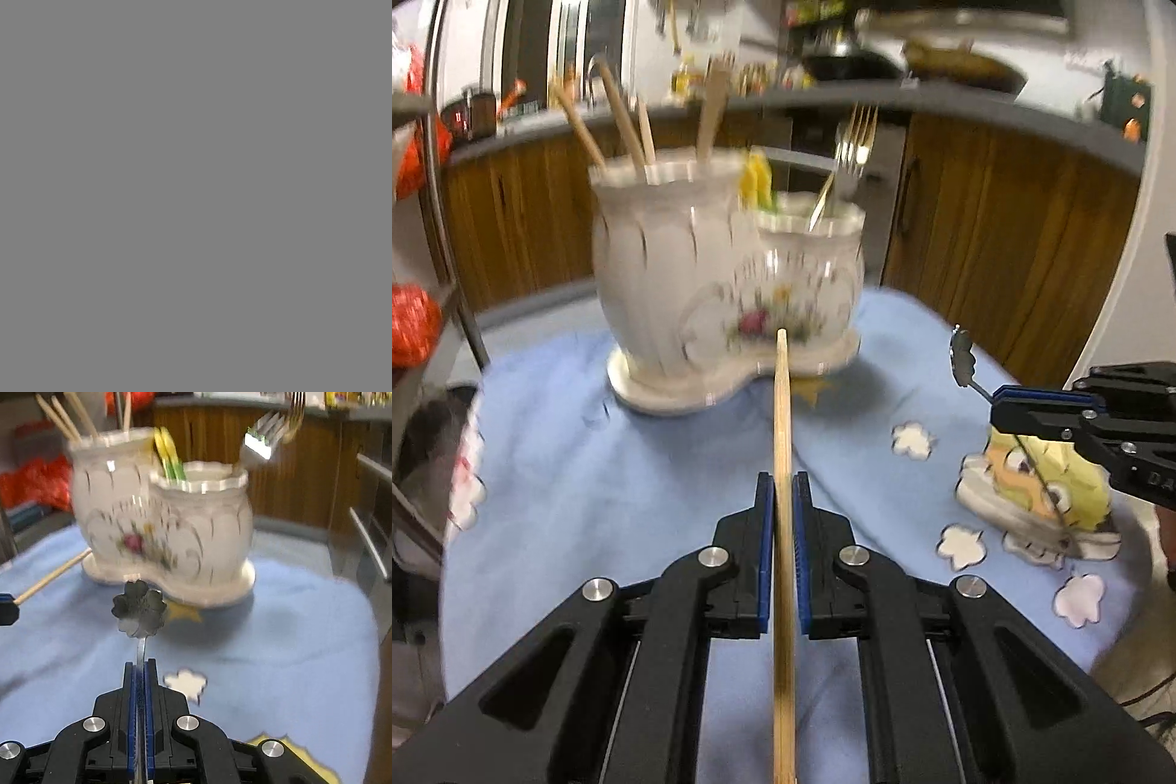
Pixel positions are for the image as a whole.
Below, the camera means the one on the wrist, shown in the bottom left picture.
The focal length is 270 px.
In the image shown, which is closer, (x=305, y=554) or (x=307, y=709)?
(x=307, y=709)

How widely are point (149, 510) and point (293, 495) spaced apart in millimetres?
1432

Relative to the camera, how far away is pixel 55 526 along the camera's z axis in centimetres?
61.1

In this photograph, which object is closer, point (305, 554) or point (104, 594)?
point (104, 594)

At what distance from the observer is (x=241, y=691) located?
0.183 meters

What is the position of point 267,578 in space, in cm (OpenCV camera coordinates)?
(7.8, -1.1, 29.3)

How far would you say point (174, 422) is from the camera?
138.0 centimetres

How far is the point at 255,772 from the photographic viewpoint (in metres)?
0.065

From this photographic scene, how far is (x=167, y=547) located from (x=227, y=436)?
1410 millimetres

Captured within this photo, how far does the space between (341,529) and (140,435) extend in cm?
124.4

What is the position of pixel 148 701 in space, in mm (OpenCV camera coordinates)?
(-16, 40, 90)

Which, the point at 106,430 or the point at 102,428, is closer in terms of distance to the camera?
the point at 102,428

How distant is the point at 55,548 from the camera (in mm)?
331

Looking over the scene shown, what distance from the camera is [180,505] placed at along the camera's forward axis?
0.194m

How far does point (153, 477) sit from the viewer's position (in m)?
0.209

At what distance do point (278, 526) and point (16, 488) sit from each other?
1.392 metres

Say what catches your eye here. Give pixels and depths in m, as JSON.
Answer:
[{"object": "flower-shaped bowl", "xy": [140, 609], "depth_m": 0.132}, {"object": "holder", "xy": [163, 532], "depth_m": 0.209}]

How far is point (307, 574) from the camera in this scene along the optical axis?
0.301m
